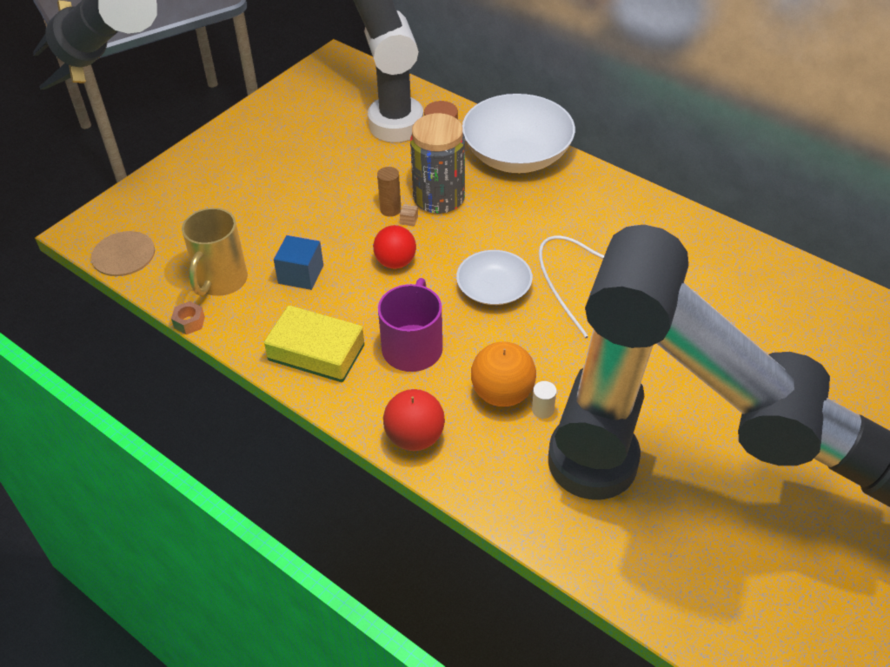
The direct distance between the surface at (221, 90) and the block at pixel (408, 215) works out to 5ft.
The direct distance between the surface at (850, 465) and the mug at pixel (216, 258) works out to 3ft.
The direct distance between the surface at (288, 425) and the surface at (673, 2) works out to 4ft.
